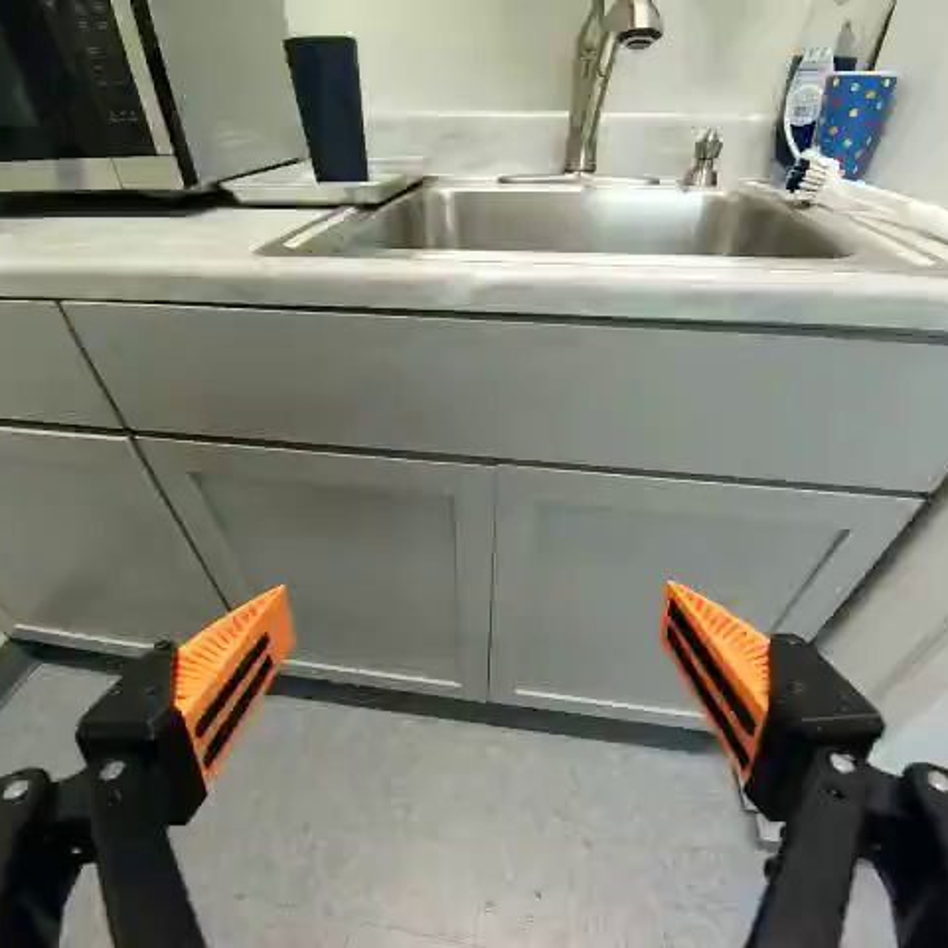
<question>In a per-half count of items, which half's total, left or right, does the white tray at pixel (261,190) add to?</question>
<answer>left</answer>
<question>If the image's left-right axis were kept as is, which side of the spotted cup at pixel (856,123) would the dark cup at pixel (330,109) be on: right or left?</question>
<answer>left</answer>
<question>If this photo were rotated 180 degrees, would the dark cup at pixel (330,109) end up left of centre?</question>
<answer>no</answer>
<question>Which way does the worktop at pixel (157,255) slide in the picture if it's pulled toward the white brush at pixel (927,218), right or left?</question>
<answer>right</answer>
